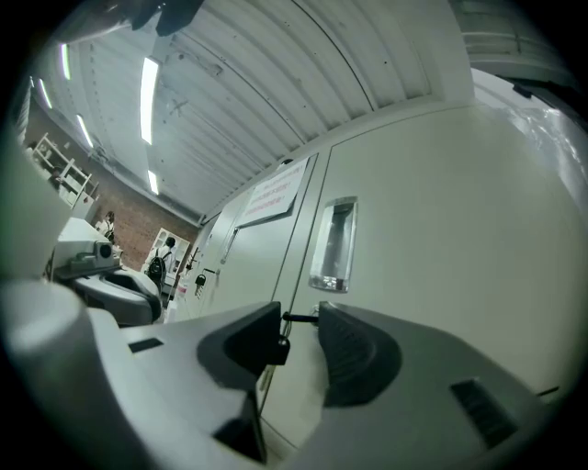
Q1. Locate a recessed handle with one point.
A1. (332, 243)

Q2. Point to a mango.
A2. No mango visible.

